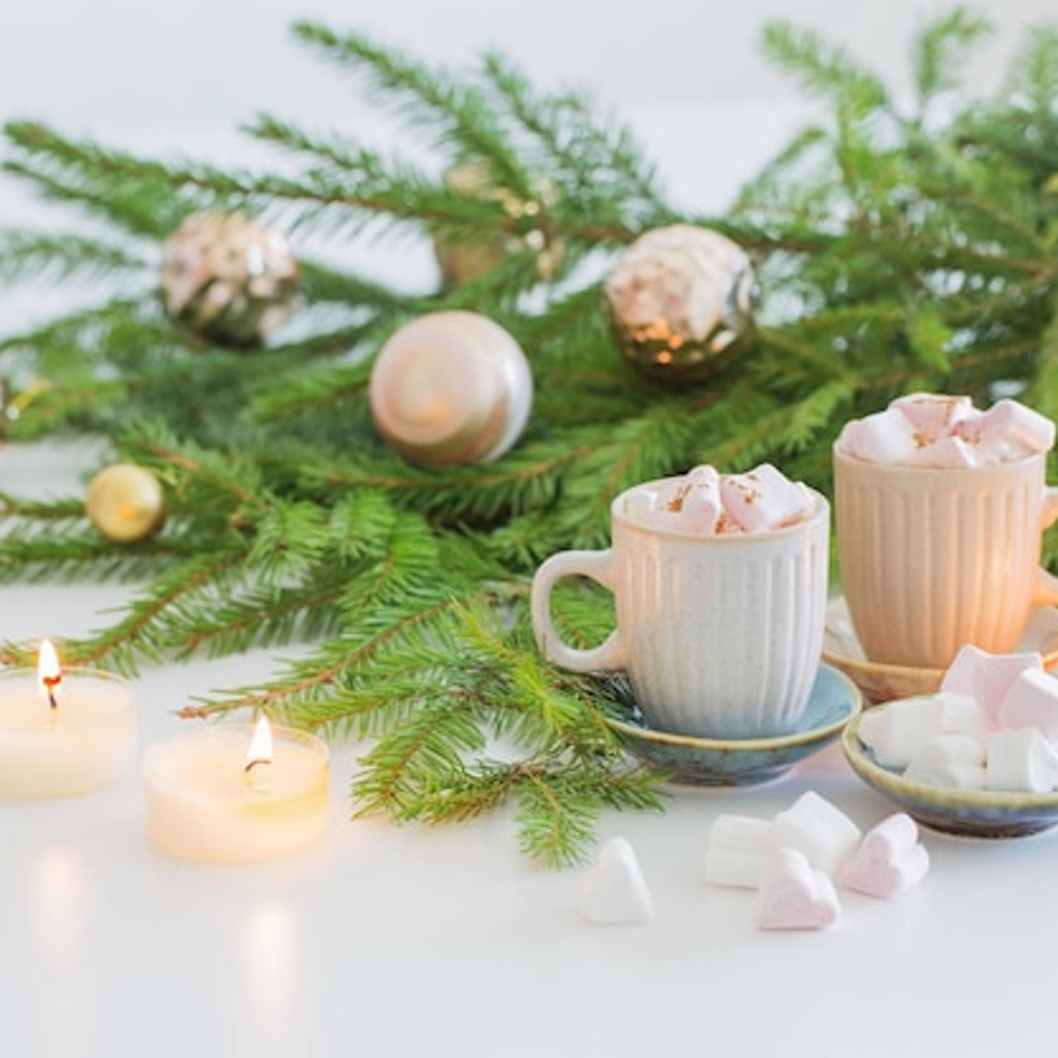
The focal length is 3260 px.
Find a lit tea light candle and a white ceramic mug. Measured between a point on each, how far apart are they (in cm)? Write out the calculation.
Lit tea light candle: at (237, 792), depth ≈ 101.1 cm
White ceramic mug: at (704, 620), depth ≈ 102.9 cm
Offset across the image ≈ 15.5 cm
Depth offset = 102.9 − 101.1 = 1.8 cm
Distance = √(offset across the image² + depth offset²) = √(15.5² + 1.8²) = 15.6 cm
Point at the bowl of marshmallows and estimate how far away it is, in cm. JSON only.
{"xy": [990, 749], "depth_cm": 99.6}
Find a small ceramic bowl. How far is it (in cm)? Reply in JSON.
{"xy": [985, 800], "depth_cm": 98.5}
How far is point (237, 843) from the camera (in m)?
1.01
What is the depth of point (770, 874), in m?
0.97
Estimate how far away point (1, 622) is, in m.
1.24
